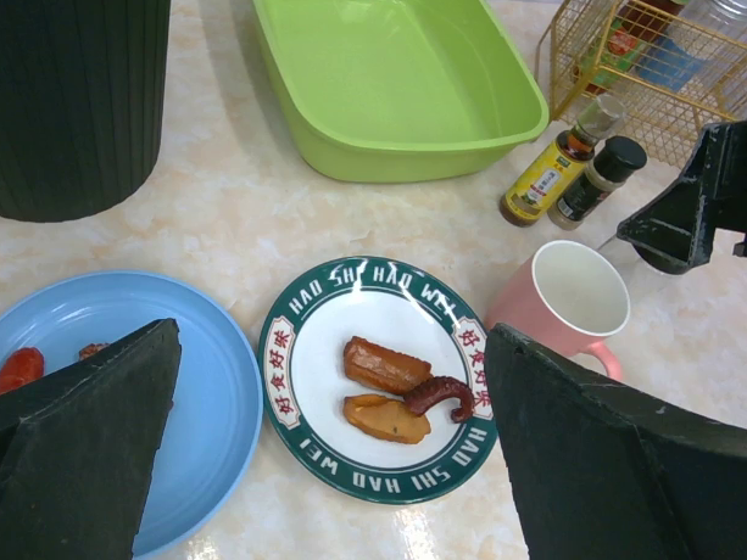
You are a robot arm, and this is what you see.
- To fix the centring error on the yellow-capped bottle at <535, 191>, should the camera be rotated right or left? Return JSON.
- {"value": "right"}
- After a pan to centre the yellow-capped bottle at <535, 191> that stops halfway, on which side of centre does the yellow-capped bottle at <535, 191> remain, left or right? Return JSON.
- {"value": "right"}
